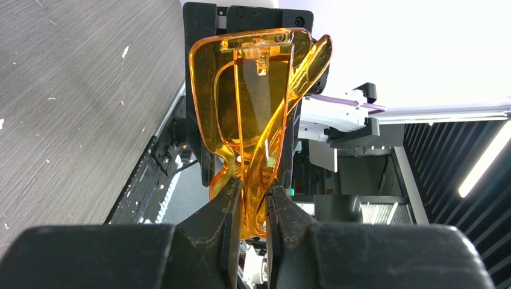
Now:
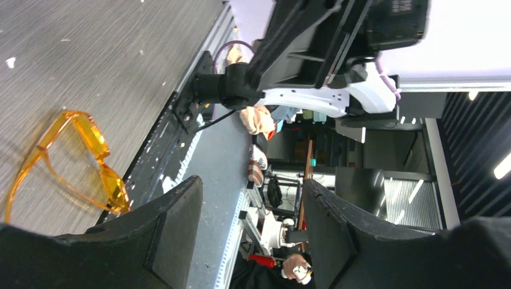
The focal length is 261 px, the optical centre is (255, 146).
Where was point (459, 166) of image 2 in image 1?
[428, 187]
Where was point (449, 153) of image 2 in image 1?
[417, 176]
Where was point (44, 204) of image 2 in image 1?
hidden
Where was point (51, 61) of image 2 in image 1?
[37, 118]
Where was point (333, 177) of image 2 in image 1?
[312, 205]
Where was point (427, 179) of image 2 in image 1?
[401, 202]
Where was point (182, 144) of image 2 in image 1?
[161, 186]
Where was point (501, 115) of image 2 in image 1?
[457, 138]
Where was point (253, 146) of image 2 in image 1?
hidden
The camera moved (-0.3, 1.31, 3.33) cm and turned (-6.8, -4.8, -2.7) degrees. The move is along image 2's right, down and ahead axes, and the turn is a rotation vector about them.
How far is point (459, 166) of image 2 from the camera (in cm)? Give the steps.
Same point in image 1: (428, 187)
Lens distortion: small
With the camera's turn undone = (428, 187) rotated by (6.8, 4.8, 2.7) degrees = (457, 166)
Parallax in x = 457 − 459 = -2 px, too small to triangulate
Depth ≈ 326.2 cm
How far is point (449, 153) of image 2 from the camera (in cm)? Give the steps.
Same point in image 1: (417, 176)
Lens distortion: small
With the camera's turn undone = (417, 176) rotated by (6.8, 4.8, 2.7) degrees = (446, 154)
Parallax in x = 446 − 449 = -3 px, too small to triangulate
Depth ≈ 351.0 cm
